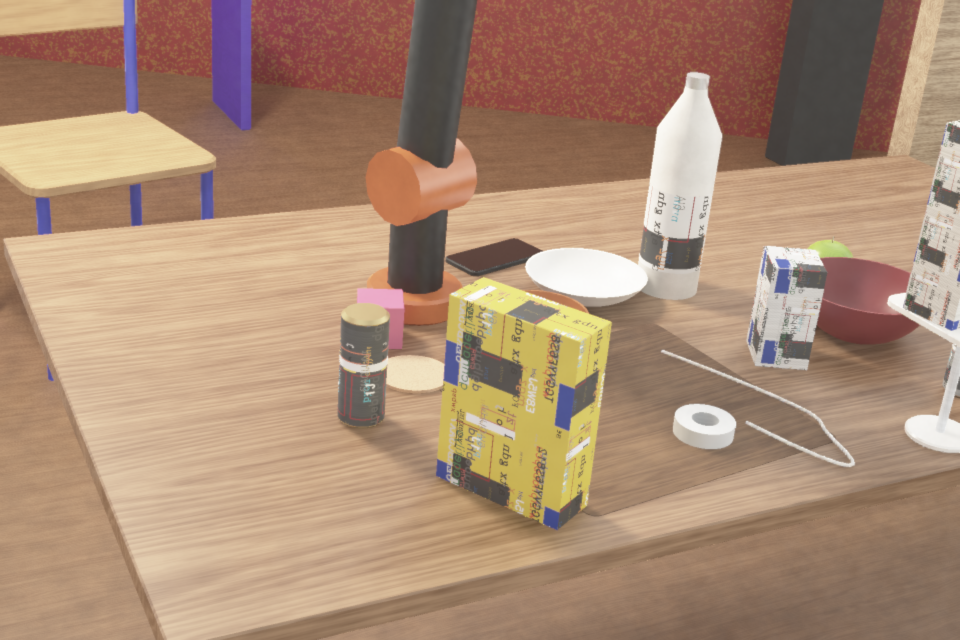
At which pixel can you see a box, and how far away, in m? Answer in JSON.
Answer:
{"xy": [521, 400], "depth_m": 1.283}

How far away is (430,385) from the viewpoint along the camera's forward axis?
155.6 cm

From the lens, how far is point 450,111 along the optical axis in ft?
5.294

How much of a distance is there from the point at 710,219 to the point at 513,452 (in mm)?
965

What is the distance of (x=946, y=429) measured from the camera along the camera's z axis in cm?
155.2

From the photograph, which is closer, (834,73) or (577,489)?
(577,489)

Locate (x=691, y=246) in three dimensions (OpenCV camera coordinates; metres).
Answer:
(0.294, -0.102, 1.822)

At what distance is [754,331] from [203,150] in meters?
1.679

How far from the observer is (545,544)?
1.289 meters

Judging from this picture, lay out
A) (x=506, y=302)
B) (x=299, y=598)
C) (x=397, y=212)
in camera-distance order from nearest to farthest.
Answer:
(x=299, y=598) → (x=506, y=302) → (x=397, y=212)

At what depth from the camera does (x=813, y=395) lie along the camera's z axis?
1.621 meters

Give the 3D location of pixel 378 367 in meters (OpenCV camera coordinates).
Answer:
(-0.111, 0.052, 1.432)

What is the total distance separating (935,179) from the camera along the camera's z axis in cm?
142.8

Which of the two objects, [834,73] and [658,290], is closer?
[658,290]

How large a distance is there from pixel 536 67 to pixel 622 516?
3866 mm

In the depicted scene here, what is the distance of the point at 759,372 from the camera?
65.63 inches

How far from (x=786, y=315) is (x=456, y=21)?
0.549m

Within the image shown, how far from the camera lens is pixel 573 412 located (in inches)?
49.40
